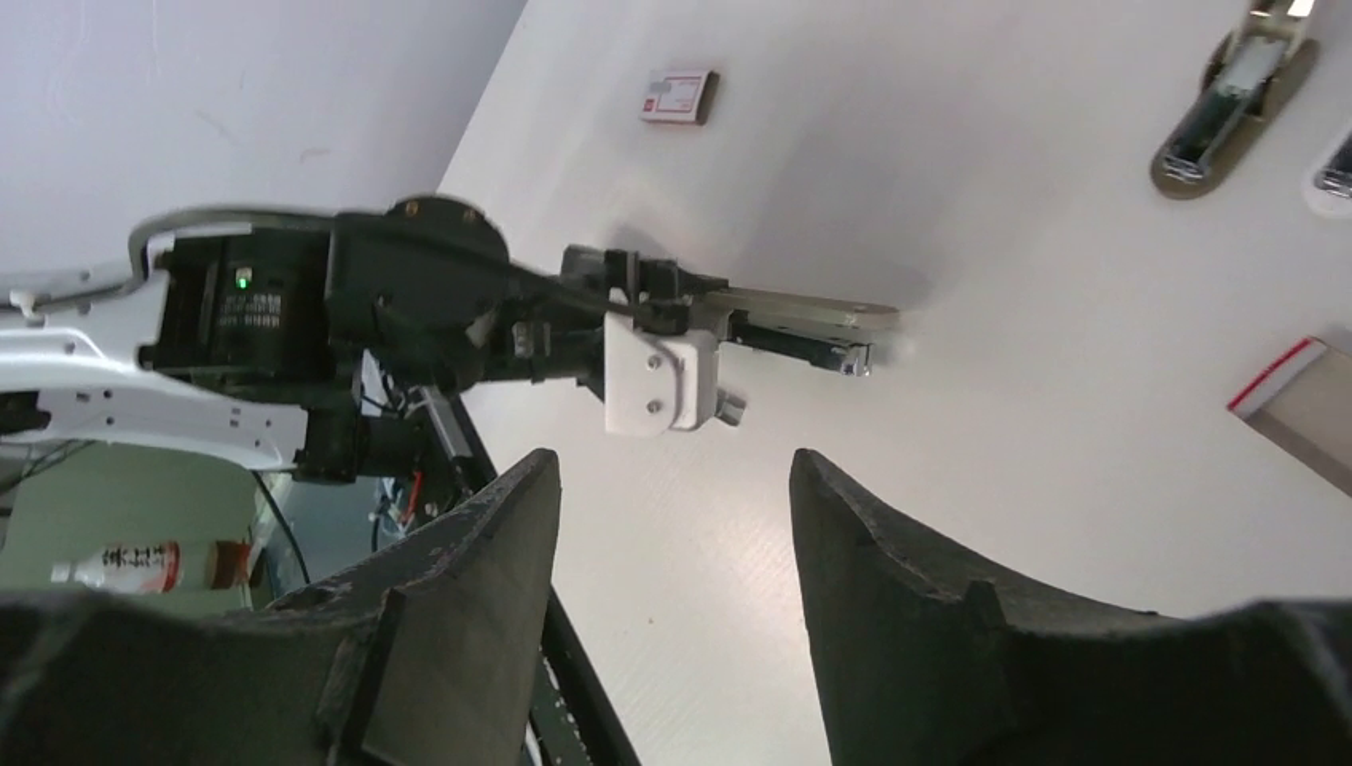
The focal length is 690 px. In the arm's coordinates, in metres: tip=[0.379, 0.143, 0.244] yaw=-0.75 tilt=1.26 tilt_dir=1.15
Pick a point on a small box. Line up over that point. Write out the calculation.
Small box: pixel (678, 96)
Going straight down, the gripper lands at: (1034, 502)
Offset right in the picture ≈ -0.211 m
Offset up in the picture ≈ 0.310 m
Picture right, in the arm's axes = (cos(yaw), sin(yaw)) = (cos(-0.75), sin(-0.75)) = (0.732, -0.682)
Picture up, in the arm's axes = (-sin(yaw), cos(yaw)) = (0.682, 0.732)
Move = offset right · picture right + offset up · picture up = -0.211 · (0.732, -0.682) + 0.310 · (0.682, 0.732) = (0.057, 0.371) m
Goal = tip + move = (0.379, 0.143) + (0.057, 0.371) = (0.436, 0.514) m
Distance to move = √(0.057² + 0.371²) = 0.375 m
Lined up before moving (within 0.02 m)? 0.375 ≥ 0.02, so no
